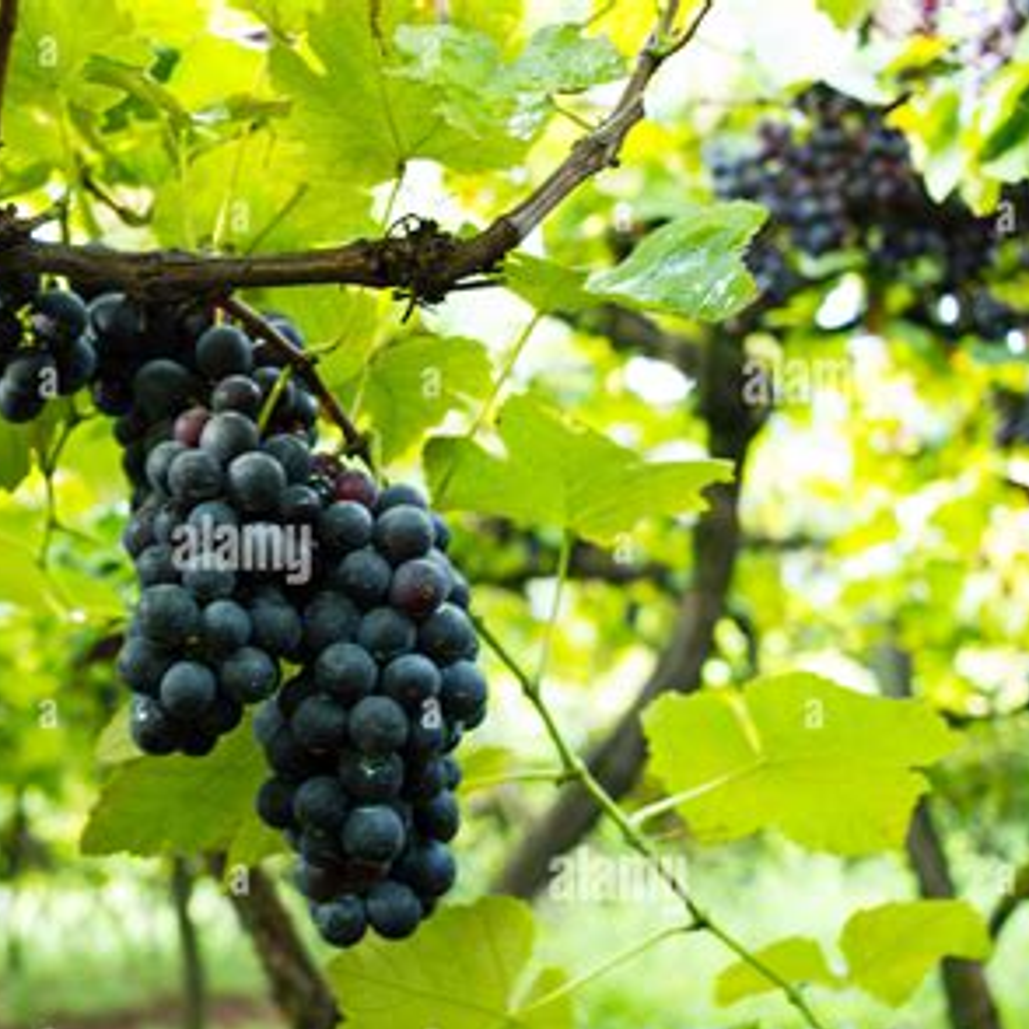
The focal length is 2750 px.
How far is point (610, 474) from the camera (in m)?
0.979
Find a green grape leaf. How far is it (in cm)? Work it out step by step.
Position in the image: (565, 477)
Edges: (428, 463), (729, 477)
Apparent span = sqrt((729 - 428)^2 + (477 - 463)^2) = 301 px
Actual span ≈ 10.7 cm
Distance = focal length * actual span / apparent span = 2750 * 10.7 / 301 = 97.8 cm
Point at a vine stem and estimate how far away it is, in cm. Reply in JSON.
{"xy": [666, 873], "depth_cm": 93.6}
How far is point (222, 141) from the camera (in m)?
0.940
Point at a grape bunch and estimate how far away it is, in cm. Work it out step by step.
Position in the image: (376, 715)
Edges: (358, 939), (390, 488)
Apparent span = sqrt((390 - 358)^2 + (939 - 488)^2) = 452 px
Actual span ≈ 13.8 cm
Distance = focal length * actual span / apparent span = 2750 * 13.8 / 452 = 84.0 cm
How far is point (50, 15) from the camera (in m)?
0.848
